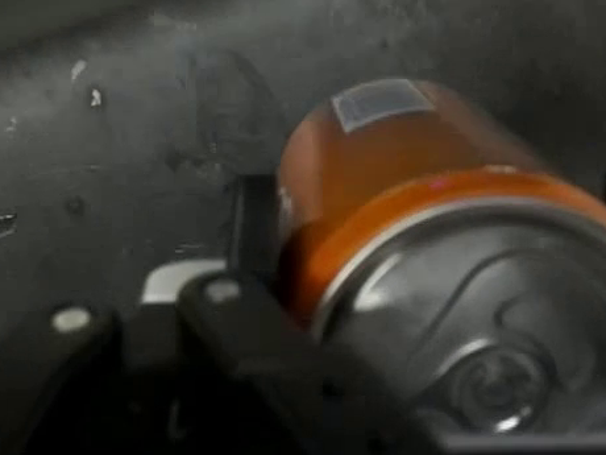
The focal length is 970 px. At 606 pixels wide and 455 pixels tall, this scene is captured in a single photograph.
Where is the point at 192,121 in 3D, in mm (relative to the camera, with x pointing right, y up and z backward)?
(-43, 41, -368)

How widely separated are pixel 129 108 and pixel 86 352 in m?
0.265

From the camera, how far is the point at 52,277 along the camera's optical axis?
38.5 centimetres

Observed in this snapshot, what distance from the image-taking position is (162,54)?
1.179 feet

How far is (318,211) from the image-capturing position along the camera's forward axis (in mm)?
147

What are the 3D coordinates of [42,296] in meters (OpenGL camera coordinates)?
(-0.104, -0.027, -0.387)

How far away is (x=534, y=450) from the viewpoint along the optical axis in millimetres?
102

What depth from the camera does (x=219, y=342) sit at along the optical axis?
0.114 metres

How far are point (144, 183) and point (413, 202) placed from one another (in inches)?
10.10

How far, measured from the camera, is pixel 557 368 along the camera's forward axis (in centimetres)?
13.2

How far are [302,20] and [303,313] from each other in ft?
0.794

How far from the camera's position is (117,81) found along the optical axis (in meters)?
0.362

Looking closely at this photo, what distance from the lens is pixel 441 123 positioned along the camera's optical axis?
0.174 m

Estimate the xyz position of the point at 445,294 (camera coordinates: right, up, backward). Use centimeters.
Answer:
(1.9, -0.9, -12.9)

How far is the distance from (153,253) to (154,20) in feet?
0.305

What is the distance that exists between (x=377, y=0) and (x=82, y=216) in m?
0.142

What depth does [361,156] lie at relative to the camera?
162 millimetres
